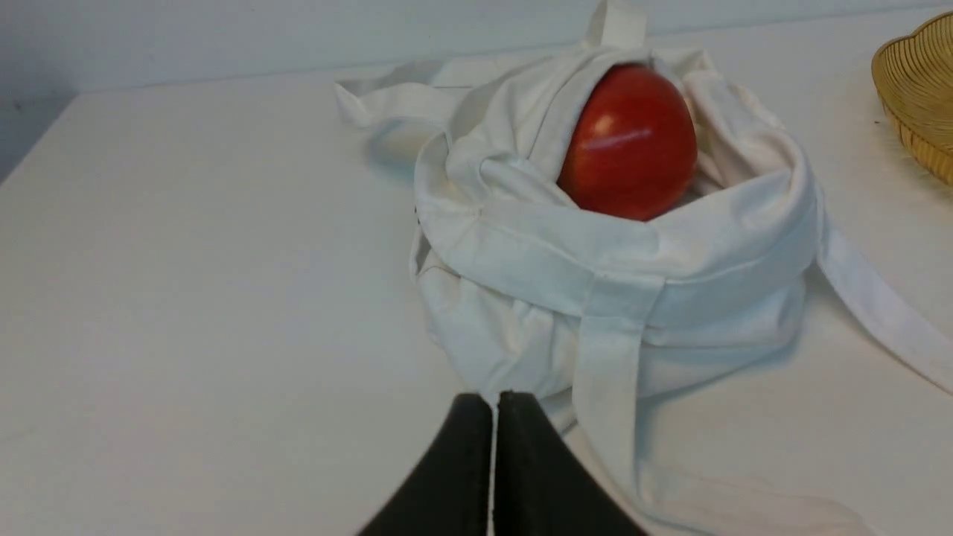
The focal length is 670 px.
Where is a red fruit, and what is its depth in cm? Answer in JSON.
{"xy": [633, 150], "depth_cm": 29.0}
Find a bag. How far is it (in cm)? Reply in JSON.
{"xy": [607, 306], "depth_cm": 26.2}
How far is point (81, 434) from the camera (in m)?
0.291
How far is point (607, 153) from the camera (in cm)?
29.1
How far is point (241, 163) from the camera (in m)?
0.443
